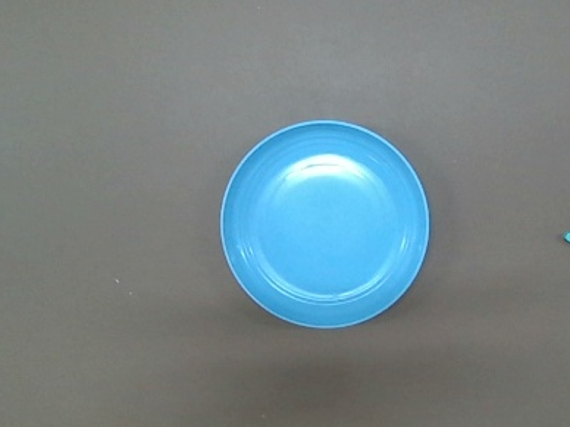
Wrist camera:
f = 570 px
Query: Checking: how far is pixel x=124, y=55 from my camera right now? Tell me briefly.
Result: The image puts pixel x=124, y=55 at a depth of 57 centimeters.
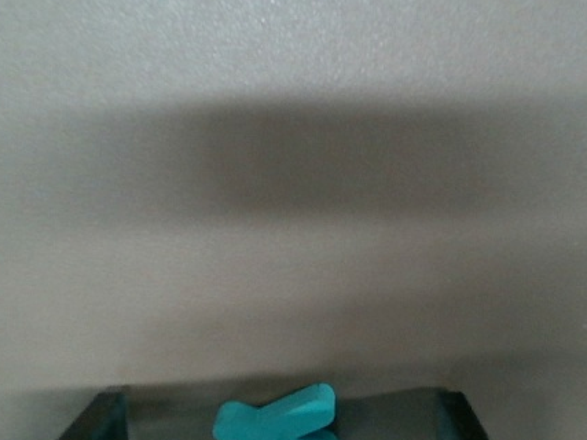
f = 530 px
Query: Checking: how far is pixel x=384, y=183 from my camera right now? Tell me briefly.
Result: The image puts pixel x=384, y=183 at a depth of 13 centimeters.
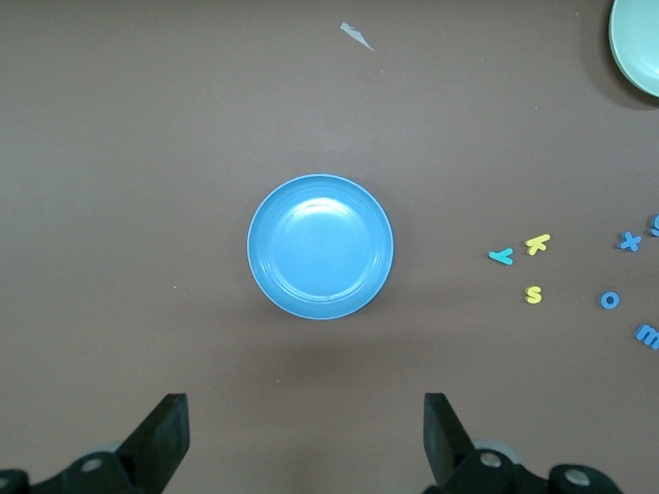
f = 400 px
Query: Checking: how far is pixel x=132, y=81 from my camera right now? Tell me briefly.
Result: The image puts pixel x=132, y=81 at a depth of 54 centimeters.
